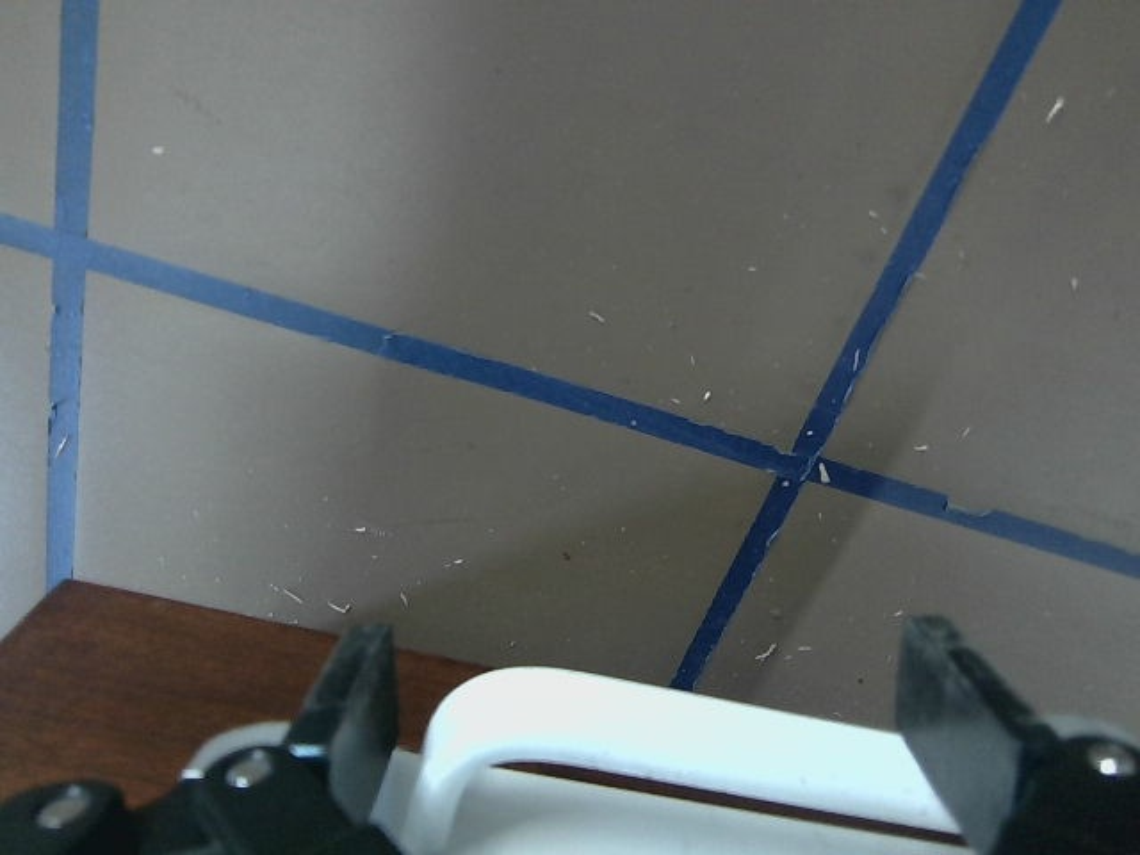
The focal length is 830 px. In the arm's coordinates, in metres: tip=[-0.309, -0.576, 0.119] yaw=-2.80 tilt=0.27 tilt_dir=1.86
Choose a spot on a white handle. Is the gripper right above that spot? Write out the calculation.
White handle: pixel (586, 722)
Going straight down, the gripper lands at: (631, 373)
Error right in the image ≈ -0.011 m
Error up in the image ≈ -0.012 m
Image right, in the arm's axes = (cos(yaw), sin(yaw)) = (cos(-2.80), sin(-2.80)) = (-0.942, -0.335)
Image up, in the arm's axes = (-sin(yaw), cos(yaw)) = (0.335, -0.942)
Move = error right × image right + error up × image up = -0.011 × (-0.942, -0.335) + (-0.012) × (0.335, -0.942) = (0.006, 0.015) m
Goal = tip + move = (-0.309, -0.576) + (0.006, 0.015) = (-0.303, -0.561) m
Distance to move = √(0.006² + 0.015²) = 0.016 m
Lined up (within 0.02 m)? 0.016 < 0.02, so yes
